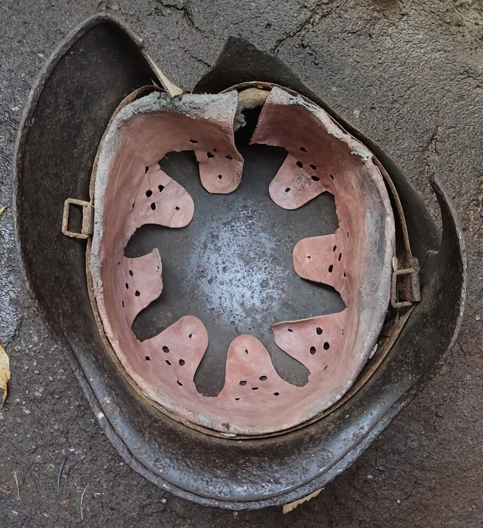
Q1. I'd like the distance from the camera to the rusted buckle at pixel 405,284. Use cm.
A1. 45.8 cm.

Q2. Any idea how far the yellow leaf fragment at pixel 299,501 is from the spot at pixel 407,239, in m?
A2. 0.211 m.

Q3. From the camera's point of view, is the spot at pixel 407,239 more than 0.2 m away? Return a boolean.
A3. True

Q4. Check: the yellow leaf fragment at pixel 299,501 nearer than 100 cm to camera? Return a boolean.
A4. True

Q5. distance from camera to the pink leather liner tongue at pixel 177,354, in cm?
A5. 51.2 cm.

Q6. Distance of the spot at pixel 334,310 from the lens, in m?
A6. 0.523 m.

